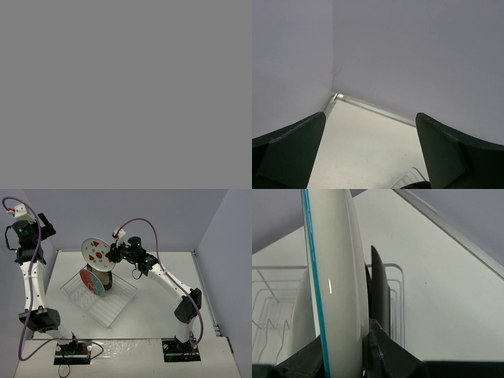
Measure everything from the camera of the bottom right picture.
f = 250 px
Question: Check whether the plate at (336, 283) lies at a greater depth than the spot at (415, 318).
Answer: nope

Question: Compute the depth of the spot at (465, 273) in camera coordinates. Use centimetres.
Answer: 54.8 centimetres

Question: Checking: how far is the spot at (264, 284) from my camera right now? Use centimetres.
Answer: 56.2 centimetres

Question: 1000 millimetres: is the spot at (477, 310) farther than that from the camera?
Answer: nope

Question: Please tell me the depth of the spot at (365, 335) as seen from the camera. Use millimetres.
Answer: 112 millimetres

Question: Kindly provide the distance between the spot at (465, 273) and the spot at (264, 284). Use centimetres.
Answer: 44.9 centimetres

